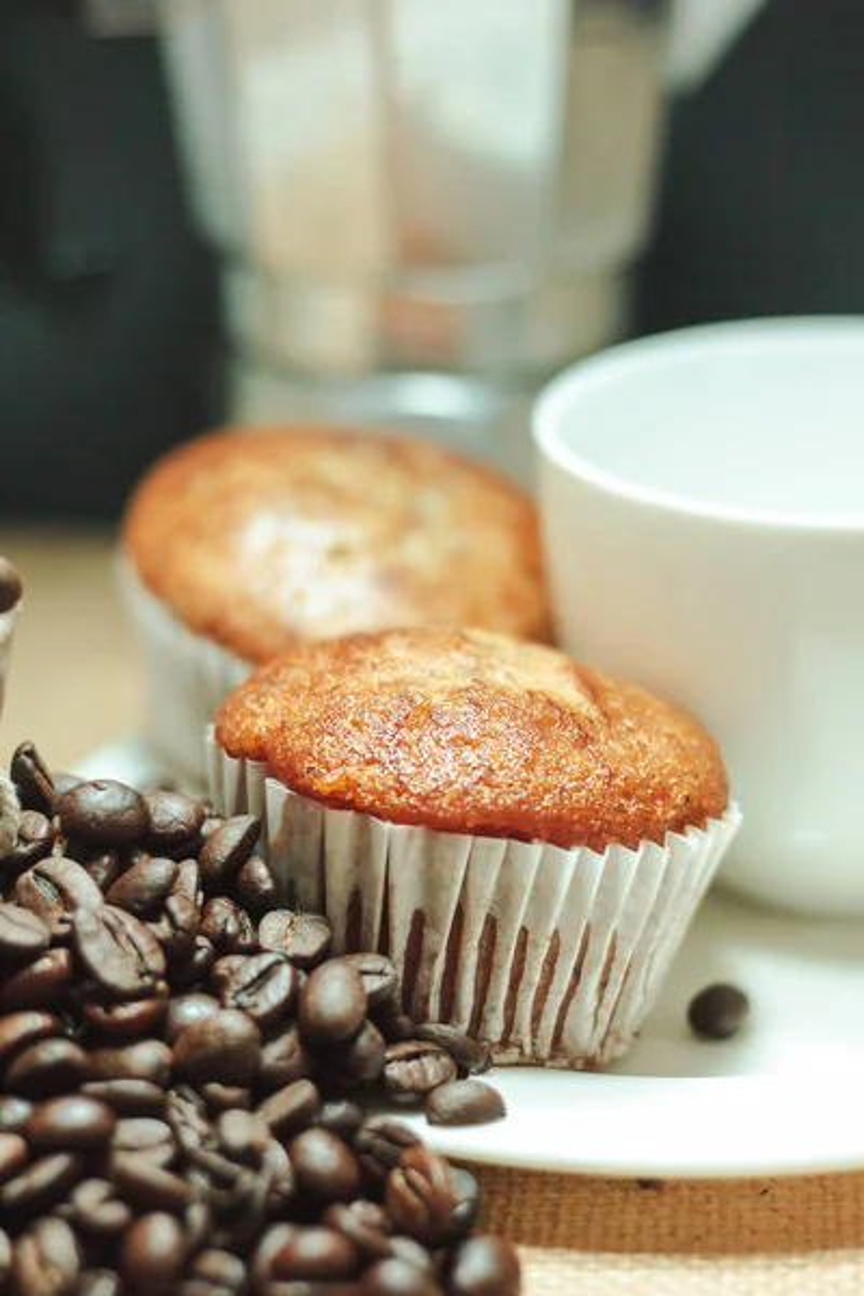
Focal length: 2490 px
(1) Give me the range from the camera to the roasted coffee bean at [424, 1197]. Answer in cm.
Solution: 27.6 centimeters.
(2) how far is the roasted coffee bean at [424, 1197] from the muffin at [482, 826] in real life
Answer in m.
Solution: Estimated: 0.046 meters.
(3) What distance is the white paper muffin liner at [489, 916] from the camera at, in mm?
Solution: Maybe 304 millimeters.
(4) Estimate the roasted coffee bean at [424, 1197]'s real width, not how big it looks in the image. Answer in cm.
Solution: 0.8 centimeters wide.
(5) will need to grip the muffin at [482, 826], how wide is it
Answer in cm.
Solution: Just about 6.3 centimeters.
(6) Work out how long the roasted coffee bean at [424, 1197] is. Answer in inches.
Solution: Around 0.4 inches long.
